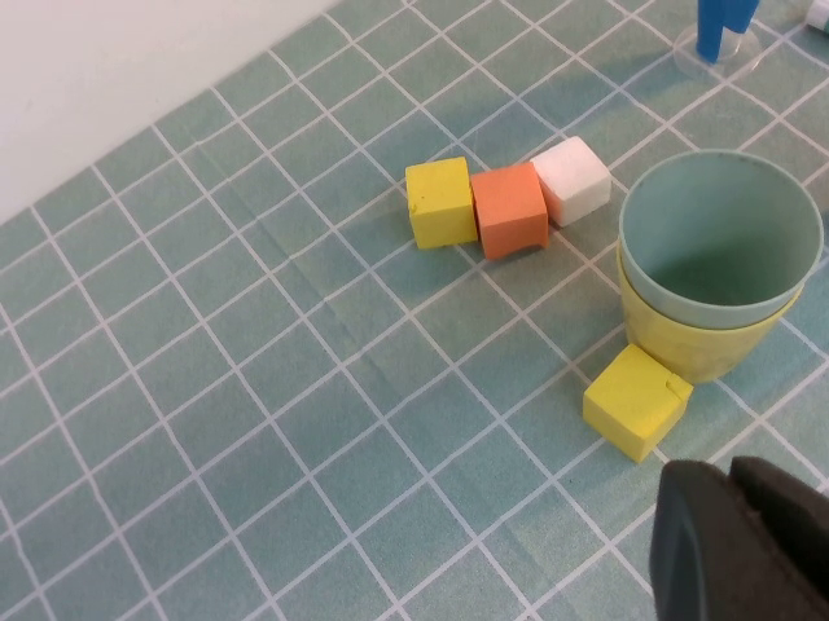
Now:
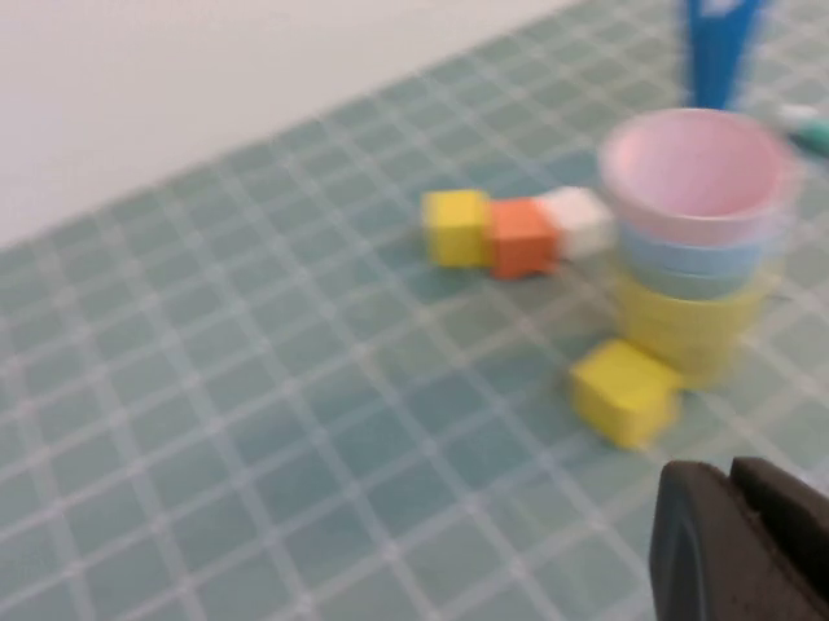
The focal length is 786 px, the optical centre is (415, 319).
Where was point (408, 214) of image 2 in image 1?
[384, 177]
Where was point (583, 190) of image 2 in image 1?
[578, 143]
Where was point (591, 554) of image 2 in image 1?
[608, 593]
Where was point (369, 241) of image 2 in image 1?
[344, 216]
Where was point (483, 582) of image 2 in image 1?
out of view
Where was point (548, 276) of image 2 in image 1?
[546, 248]
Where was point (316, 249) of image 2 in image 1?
[286, 230]
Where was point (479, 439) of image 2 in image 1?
[482, 461]
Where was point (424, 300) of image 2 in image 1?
[410, 290]
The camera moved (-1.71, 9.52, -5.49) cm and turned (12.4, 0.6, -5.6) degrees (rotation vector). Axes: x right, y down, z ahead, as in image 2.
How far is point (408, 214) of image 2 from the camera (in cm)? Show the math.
In image 1: (384, 177)
Lens distortion: small
Corrected for the turn = (384, 177) rotated by (-12.4, -0.6, 5.6) degrees = (382, 346)
Parallax in y = 346 − 214 = 132 px
Pixels from centre = 346 − 319 = 27 px
Depth = (focal length × move down − pixels from centre × move ahead) ÷ parallax = (786 × 9.52 − 27 × (-5.49)) ÷ 132 = (7482.72 − (-148.23)) ÷ 132 = 7630.95 ÷ 132 = 57.8 cm
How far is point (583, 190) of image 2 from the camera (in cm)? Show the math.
In image 1: (578, 143)
Lens distortion: small
Corrected for the turn = (578, 143) rotated by (-12.4, -0.6, 5.6) degrees = (574, 332)
Parallax in y = 332 − 190 = 142 px
Pixels from centre = 332 − 319 = 13 px
Depth = (focal length × move down − pixels from centre × move ahead) ÷ parallax = (786 × 9.52 − 13 × (-5.49)) ÷ 142 = (7482.72 − (-71.37)) ÷ 142 = 7554.09 ÷ 142 = 53.2 cm
